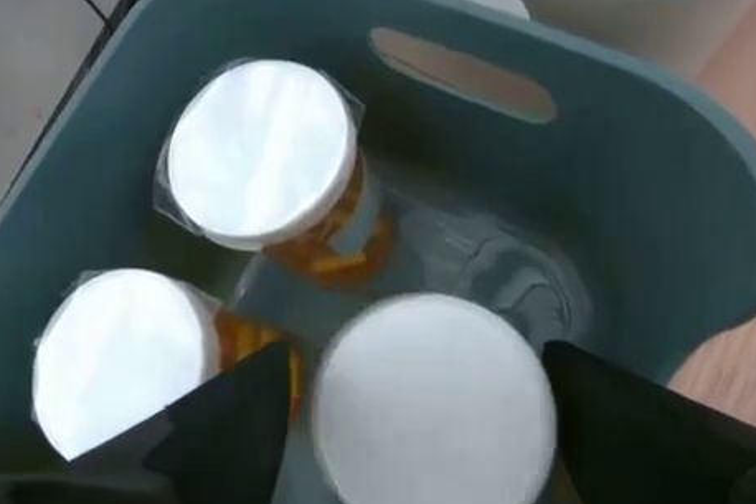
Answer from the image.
Suppose the image is cut down the middle and the two halves trade places. Would the part of the grey bin @ (639, 179) then sit in the left-hand half?
1. no
2. yes
2.

Would the wide white cap @ (261, 146) survive a crop that discards the left half of the image?
1. yes
2. no
2.

